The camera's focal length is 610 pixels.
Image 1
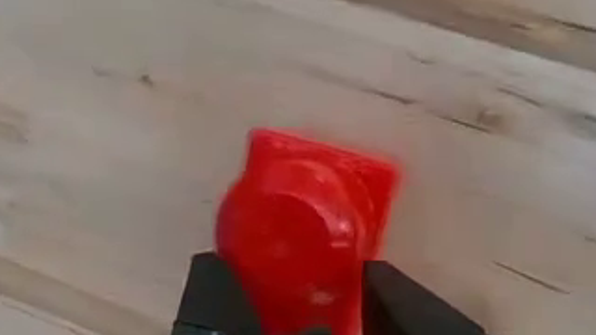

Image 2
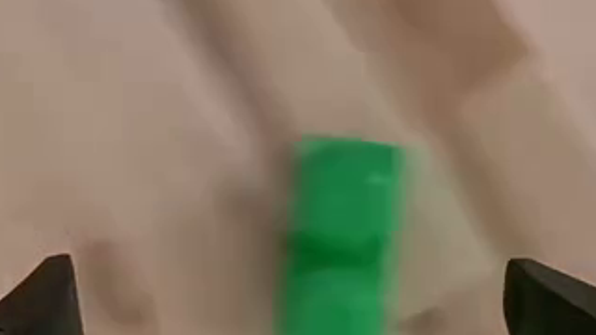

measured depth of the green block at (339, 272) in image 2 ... 15.9 cm
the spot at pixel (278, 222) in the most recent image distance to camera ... 18.8 cm
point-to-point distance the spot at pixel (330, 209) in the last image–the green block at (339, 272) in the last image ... 1.7 cm
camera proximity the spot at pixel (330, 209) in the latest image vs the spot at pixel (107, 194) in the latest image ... the spot at pixel (330, 209) in the latest image
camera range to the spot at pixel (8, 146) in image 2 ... 19.6 cm
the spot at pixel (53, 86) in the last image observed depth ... 19.4 cm
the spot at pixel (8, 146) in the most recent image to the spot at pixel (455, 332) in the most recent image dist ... 15.3 cm
